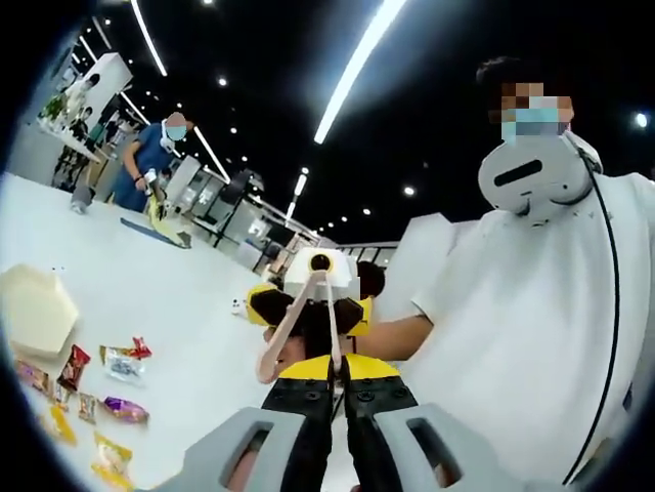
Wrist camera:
What's the distance to pixel column 452, row 235 from the camera position in m? Just the number. 2.53
Pick the nearer of pixel column 262, row 98 and pixel column 193, row 258. pixel column 193, row 258
At what distance from the camera does the white table at column 175, row 297 appear in m? Just the number. 0.54
How far is pixel column 209, row 359 from me, looking through this camera in m? Just the number. 0.39
At what distance from the camera does pixel column 373, row 141 appear in m? Just the number. 2.58
Let me know the depth of pixel column 366, row 81. (Unit: m) Just the number. 1.71
Straight-line distance, the white table at column 175, row 297 to pixel column 209, row 359 in m? Just the number. 0.28
